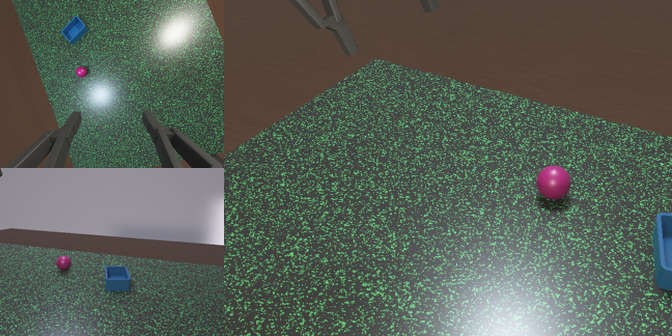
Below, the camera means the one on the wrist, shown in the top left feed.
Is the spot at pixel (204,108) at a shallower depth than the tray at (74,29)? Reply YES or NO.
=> YES
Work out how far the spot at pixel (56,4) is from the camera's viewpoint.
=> Approximately 0.399 m
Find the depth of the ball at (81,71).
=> Approximately 0.351 m
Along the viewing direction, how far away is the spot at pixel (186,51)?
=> Approximately 0.327 m
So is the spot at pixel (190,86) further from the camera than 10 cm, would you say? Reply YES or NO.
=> YES
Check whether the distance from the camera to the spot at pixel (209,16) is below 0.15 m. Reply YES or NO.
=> NO
